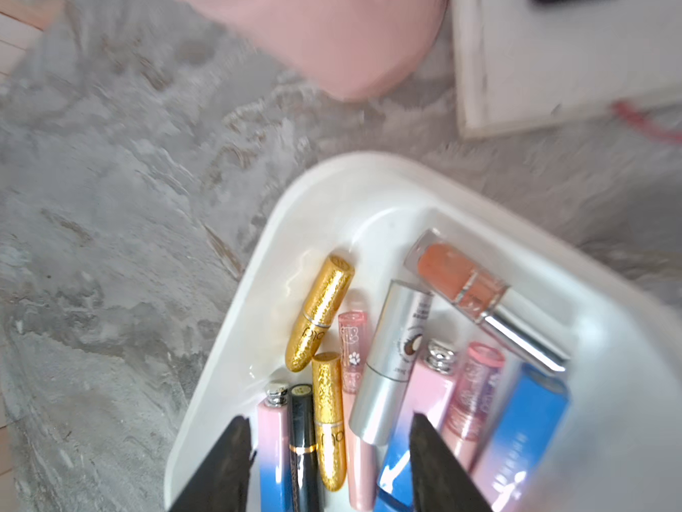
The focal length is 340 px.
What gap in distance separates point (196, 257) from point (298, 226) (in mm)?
157

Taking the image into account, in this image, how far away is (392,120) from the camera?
0.196 meters

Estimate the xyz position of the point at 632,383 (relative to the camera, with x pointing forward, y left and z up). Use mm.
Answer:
(156, -129, -52)

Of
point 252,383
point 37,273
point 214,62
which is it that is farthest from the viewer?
point 37,273

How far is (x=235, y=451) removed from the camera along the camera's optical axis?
8.1cm

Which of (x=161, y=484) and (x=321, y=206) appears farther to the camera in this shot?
(x=161, y=484)

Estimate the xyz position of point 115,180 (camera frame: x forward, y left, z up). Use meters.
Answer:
(0.336, 0.229, 0.072)

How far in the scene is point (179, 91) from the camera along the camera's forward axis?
0.283 metres

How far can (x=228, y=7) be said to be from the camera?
0.116 metres

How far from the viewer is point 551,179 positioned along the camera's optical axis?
0.163 m

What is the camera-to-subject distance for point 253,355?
210 millimetres

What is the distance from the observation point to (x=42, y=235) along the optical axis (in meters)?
0.419

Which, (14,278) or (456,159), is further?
(14,278)

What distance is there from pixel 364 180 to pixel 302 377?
0.127 metres

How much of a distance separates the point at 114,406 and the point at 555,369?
40.4 cm

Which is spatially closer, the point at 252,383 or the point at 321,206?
the point at 321,206

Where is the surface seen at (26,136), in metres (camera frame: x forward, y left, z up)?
(0.430, 0.416, 0.147)

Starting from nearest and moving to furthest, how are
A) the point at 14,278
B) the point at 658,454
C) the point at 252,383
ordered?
the point at 658,454
the point at 252,383
the point at 14,278

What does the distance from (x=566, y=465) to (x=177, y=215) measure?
0.308m

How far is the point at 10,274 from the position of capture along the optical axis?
0.474 meters

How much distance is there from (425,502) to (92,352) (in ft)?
1.381

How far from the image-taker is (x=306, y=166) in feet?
0.742

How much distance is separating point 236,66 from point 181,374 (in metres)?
0.247
